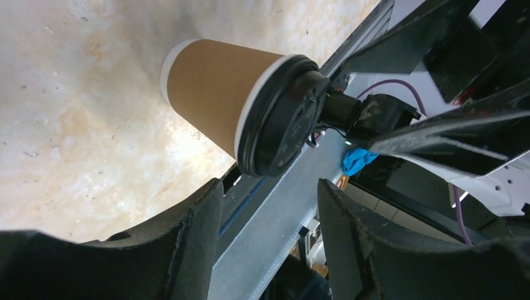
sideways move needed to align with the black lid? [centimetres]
right 0.8 cm
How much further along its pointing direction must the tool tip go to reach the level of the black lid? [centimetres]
3.3 cm
